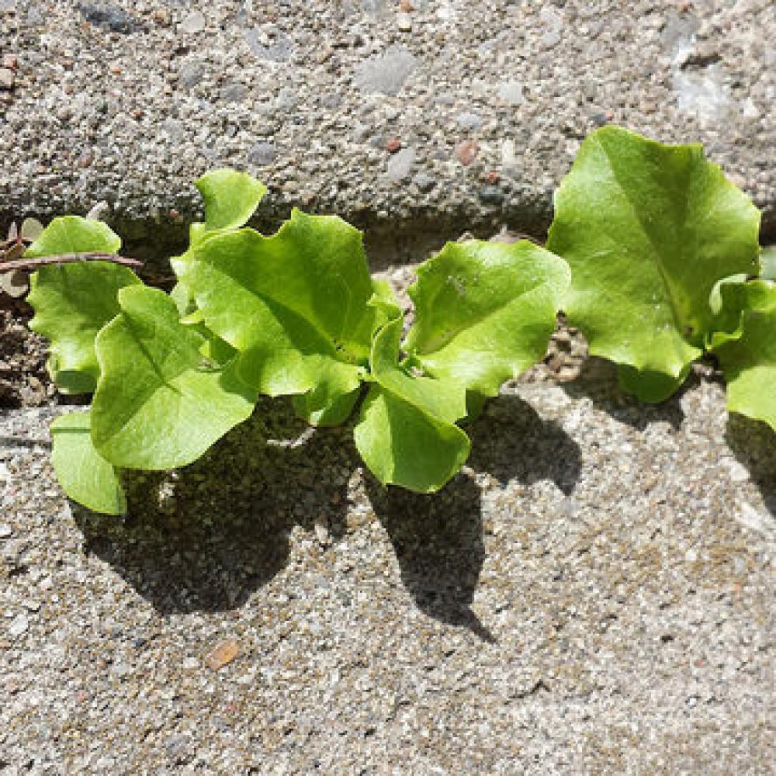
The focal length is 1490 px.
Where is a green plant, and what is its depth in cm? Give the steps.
Position in the image: (279, 341)
Endpoints: (50, 352), (551, 329)
Size in the image = sqrt((551 - 50)^2 + (352 - 329)^2) = 502 px
True size: about 14.1 cm
Depth = focal length * true size / size in the image = 1490 * 14.1 / 502 = 41.9 cm
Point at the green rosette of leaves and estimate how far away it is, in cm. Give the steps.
Position in the image: (649, 252)
Endpoints: (644, 138), (653, 401)
Size in the image = sqrt((653 - 644)^2 + (401 - 138)^2) = 263 px
True size: about 8.0 cm
Depth = focal length * true size / size in the image = 1490 * 8.0 / 263 = 45.3 cm
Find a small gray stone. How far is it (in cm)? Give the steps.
Position in the image: (386, 71)
Endpoints: (355, 84), (415, 58)
Size in the image = sqrt((415 - 355)^2 + (84 - 58)^2) = 65 px
True size: about 2.0 cm
Depth = focal length * true size / size in the image = 1490 * 2.0 / 65 = 45.8 cm
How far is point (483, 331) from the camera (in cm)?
43.2
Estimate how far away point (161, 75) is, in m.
0.448
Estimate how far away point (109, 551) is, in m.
0.418
